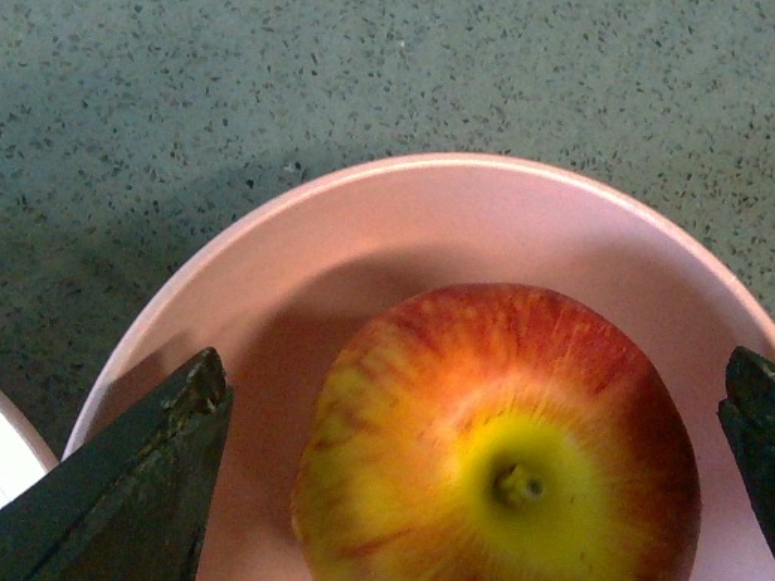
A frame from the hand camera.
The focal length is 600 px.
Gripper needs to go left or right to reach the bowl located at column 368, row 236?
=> From the hand's current position, the bowl located at column 368, row 236 is to the left.
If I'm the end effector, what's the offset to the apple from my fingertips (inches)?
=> The TCP reaches the apple after a tool-frame translation of 0.2 inches right, 0.1 inches down and 0.6 inches back.
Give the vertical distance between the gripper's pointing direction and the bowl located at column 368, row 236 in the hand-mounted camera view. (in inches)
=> In the tool frame, the up-or-down offset from the tool line to the bowl located at column 368, row 236 is 0.2 inches up.
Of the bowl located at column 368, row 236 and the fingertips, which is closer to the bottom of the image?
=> The fingertips are closer to the bottom edge than the bowl located at column 368, row 236.
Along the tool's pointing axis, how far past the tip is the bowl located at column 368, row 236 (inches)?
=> The forward distance from the fingertips along the gripper's pointing direction to the bowl located at column 368, row 236 is 1.2 inches.
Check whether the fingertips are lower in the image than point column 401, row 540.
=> No.
